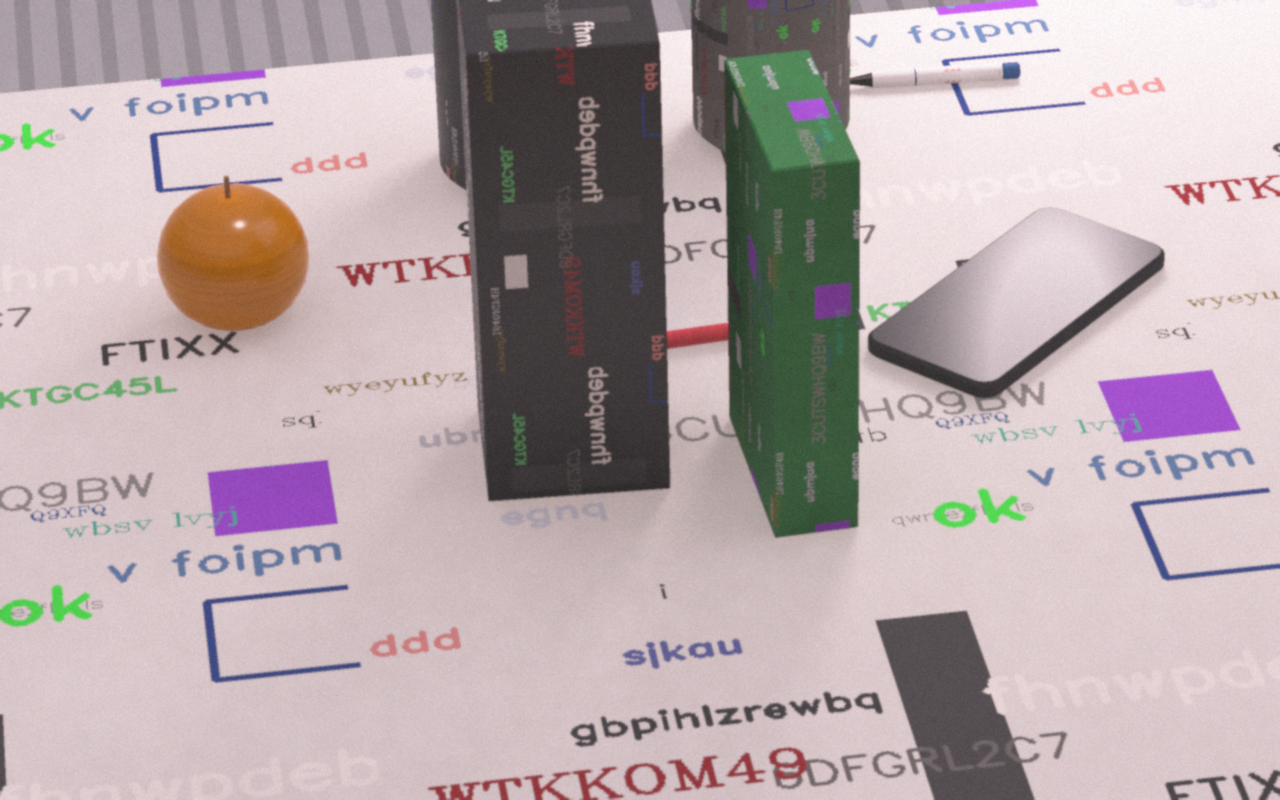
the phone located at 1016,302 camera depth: 1.91 meters
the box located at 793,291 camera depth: 1.72 meters
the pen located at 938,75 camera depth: 2.09 meters
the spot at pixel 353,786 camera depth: 1.66 meters
